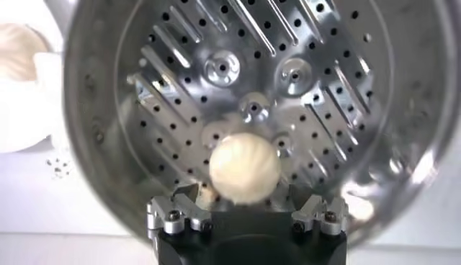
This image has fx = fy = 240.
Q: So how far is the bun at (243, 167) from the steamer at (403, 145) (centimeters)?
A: About 15.0 cm.
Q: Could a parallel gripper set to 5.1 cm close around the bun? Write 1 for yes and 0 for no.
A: 0
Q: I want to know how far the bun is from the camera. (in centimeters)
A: About 22.9 cm.
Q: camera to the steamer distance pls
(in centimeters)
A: About 22.0 cm.
